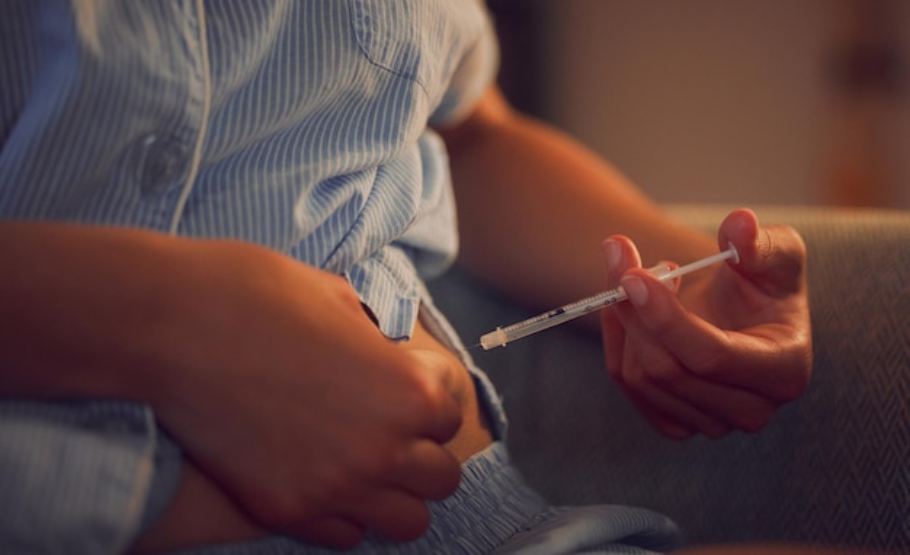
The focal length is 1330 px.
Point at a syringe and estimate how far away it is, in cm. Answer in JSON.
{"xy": [593, 304], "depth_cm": 57.7}
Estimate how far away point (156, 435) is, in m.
0.459
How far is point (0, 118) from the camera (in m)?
0.475
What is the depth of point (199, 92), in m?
0.485
